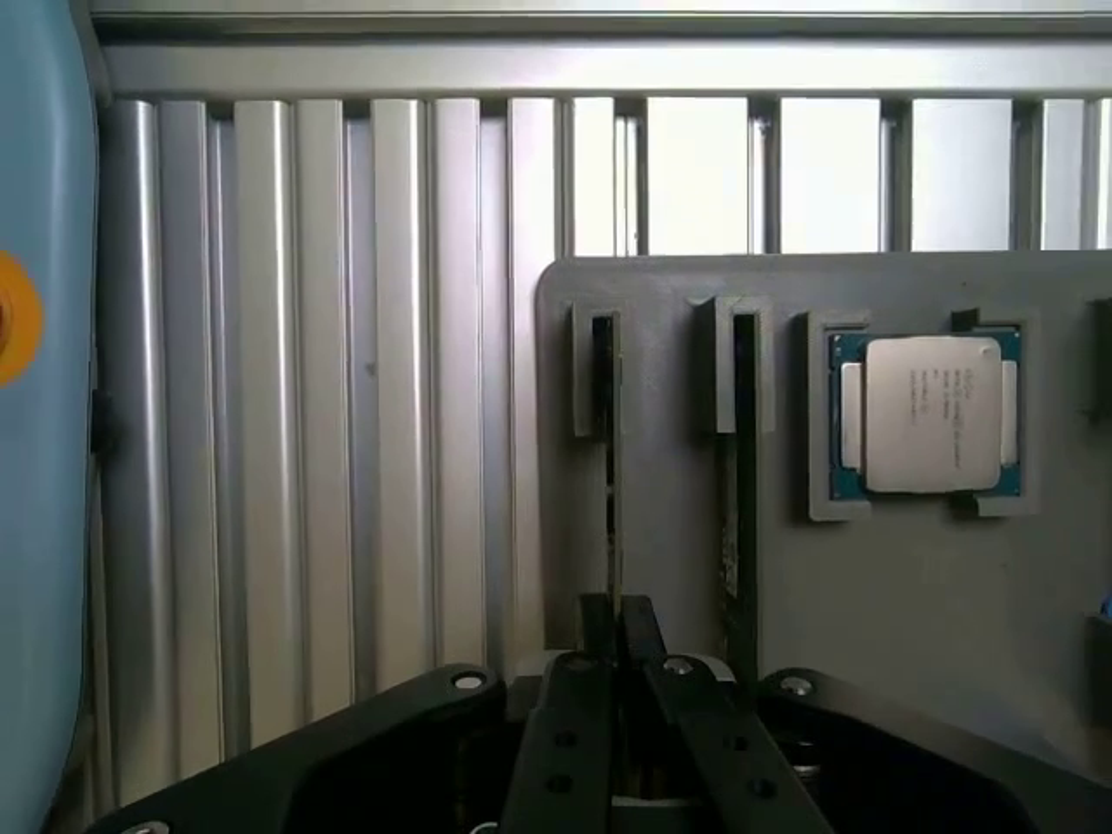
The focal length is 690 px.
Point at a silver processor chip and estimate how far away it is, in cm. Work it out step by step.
Location: (932, 433)
Edges: (935, 337), (935, 492)
Apparent size = 492 - 337 = 155 px
Actual size ≈ 4.2 cm
Distance from the camera = focal length · actual size / apparent size = 690 · 4.2 / 155 = 18.7 cm
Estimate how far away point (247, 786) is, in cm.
7.7
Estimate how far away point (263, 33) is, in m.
0.20
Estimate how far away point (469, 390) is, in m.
0.20
